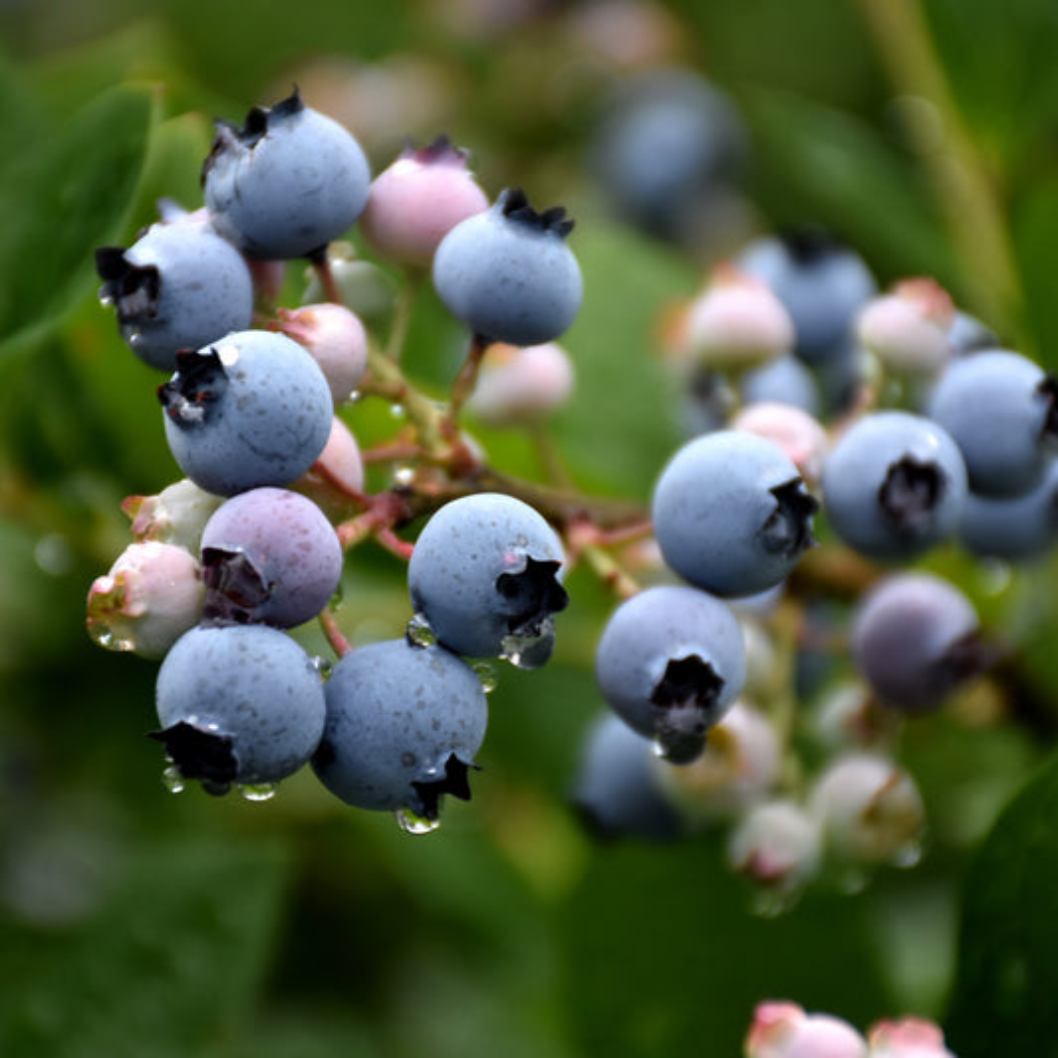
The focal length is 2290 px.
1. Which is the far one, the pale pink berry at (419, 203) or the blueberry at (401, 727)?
pale pink berry
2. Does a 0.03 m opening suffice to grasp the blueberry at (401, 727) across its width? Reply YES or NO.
YES.
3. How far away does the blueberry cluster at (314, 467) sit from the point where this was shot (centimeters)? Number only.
18.1
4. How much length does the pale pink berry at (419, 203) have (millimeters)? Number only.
11
